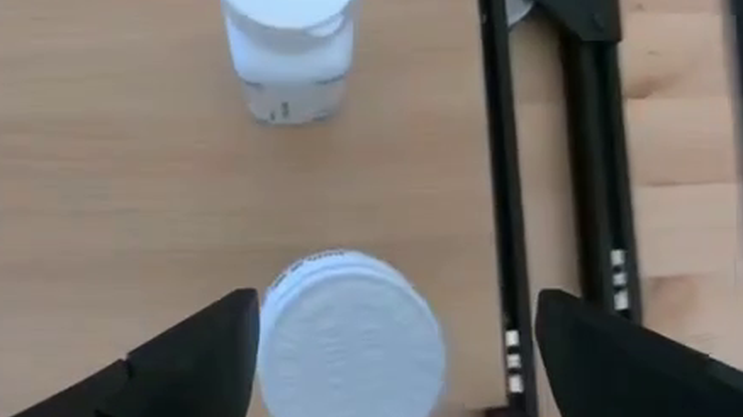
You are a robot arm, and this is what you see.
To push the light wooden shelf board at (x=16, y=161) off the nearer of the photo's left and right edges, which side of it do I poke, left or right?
right
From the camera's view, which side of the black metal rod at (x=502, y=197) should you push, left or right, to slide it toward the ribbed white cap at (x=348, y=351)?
right
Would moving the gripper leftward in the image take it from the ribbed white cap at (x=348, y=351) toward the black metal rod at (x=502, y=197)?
no
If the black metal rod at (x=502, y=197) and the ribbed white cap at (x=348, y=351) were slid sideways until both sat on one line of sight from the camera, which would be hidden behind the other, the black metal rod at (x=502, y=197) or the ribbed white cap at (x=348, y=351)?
the black metal rod
